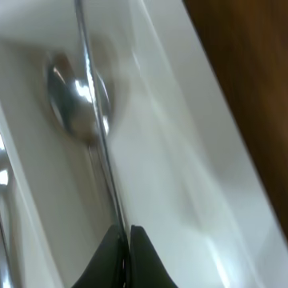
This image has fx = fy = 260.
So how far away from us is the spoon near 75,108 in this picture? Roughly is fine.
About 184 mm
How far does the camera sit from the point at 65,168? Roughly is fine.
About 181 mm
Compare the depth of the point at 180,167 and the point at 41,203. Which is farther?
The point at 180,167
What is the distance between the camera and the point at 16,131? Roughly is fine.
About 152 mm
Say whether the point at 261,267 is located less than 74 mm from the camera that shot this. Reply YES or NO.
NO
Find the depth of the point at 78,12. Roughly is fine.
About 164 mm
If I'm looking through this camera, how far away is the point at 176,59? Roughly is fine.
About 142 mm
